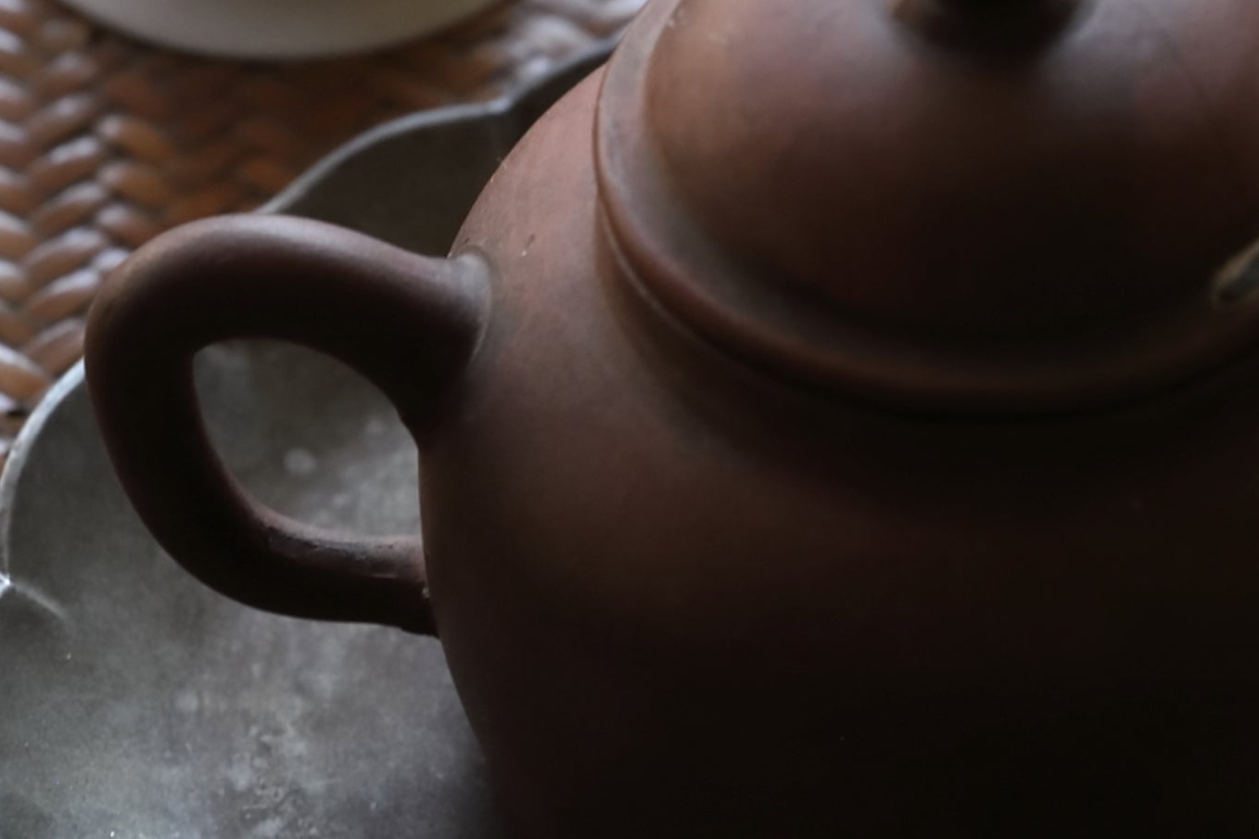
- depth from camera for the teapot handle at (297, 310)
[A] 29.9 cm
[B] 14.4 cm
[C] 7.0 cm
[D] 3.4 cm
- [A]
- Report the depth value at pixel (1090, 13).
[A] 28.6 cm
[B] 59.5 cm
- [A]
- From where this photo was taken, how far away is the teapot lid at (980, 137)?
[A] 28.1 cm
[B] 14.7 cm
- [A]
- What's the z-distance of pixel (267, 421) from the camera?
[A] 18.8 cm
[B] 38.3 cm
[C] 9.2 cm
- [B]
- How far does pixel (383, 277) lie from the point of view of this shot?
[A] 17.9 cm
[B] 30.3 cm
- [B]
